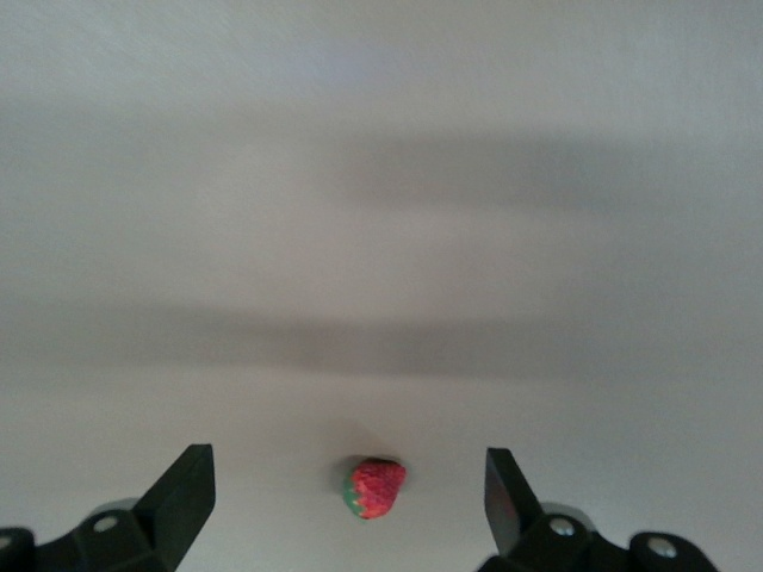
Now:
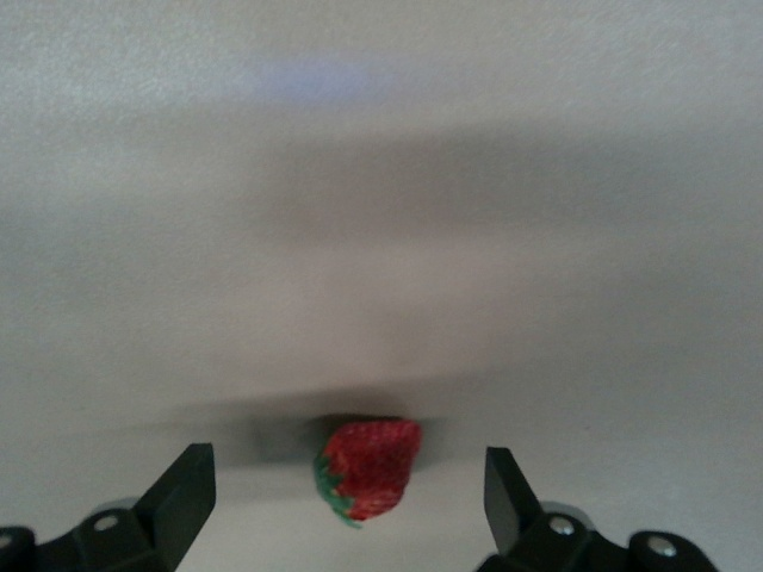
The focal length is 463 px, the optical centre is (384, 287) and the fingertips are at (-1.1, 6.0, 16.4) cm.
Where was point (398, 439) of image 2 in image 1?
[393, 476]
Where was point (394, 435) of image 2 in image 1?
[391, 474]
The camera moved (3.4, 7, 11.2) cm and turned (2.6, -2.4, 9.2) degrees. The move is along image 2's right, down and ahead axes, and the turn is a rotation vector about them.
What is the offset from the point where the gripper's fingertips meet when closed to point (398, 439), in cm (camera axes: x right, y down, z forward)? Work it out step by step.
Same point in image 1: (393, 476)
Lens distortion: small
Without the rotation = (393, 476) rotated by (-2.6, 2.4, -9.2) degrees = (445, 496)
Disparity in y = 496 − 439 = 57 px
Pixels from centre = 496 − 287 = 209 px
Depth = (focal length × move down − pixels from centre × move ahead) ÷ disparity = (463 × 7 − 209 × 11.2) ÷ 57 = (3241 − 2340.8) ÷ 57 = 900.2 ÷ 57 = 15.8 cm
Right of the camera = (x − centre x) × depth ÷ focal length = (398 − 384) × 15.8 ÷ 463 = 0.5 cm
Down from the camera = (y − centre y) × depth ÷ focal length = (439 − 287) × 15.8 ÷ 463 = 5.2 cm
From the fingertips = (right, down, depth) − fingertips = (0.5, 5.2, 15.8) − (-1.1, 6.0, 16.4) = (1.6, -0.8, -0.6) cm
Is that point where the fingertips would close? yes
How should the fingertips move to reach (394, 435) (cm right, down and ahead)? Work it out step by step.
Same point in image 1: (391, 474)
Lens distortion: small
Without the rotation = (391, 474) rotated by (-2.6, 2.4, -9.2) degrees = (443, 494)
Disparity in y = 494 − 435 = 59 px
Pixels from centre = 494 − 287 = 207 px
Depth = (focal length × move down − pixels from centre × move ahead) ÷ disparity = (463 × 7 − 207 × 11.2) ÷ 59 = (3241 − 2318.4) ÷ 59 = 922.6 ÷ 59 = 15.6 cm
Right of the camera = (x − centre x) × depth ÷ focal length = (394 − 384) × 15.6 ÷ 463 = 0.3 cm
Down from the camera = (y − centre y) × depth ÷ focal length = (435 − 287) × 15.6 ÷ 463 = 5.0 cm
From the fingertips = (right, down, depth) − fingertips = (0.3, 5.0, 15.6) − (-1.1, 6.0, 16.4) = (1.4, -1.0, -0.8) cm
Is that point where the fingertips would close? maybe
